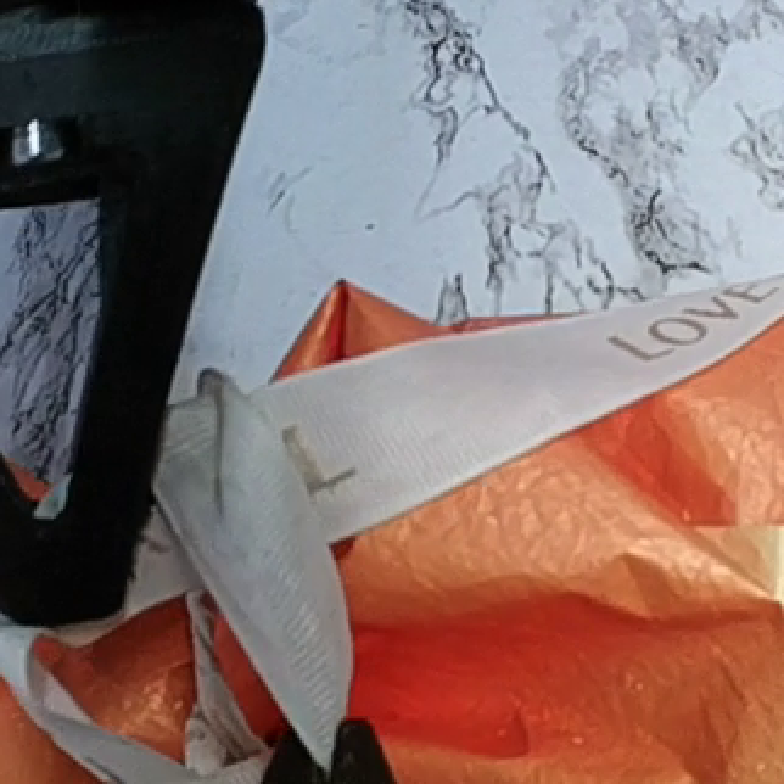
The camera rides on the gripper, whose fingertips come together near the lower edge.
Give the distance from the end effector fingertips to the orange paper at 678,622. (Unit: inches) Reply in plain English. The orange paper at 678,622 is located 1.8 inches from the end effector's fingertips.
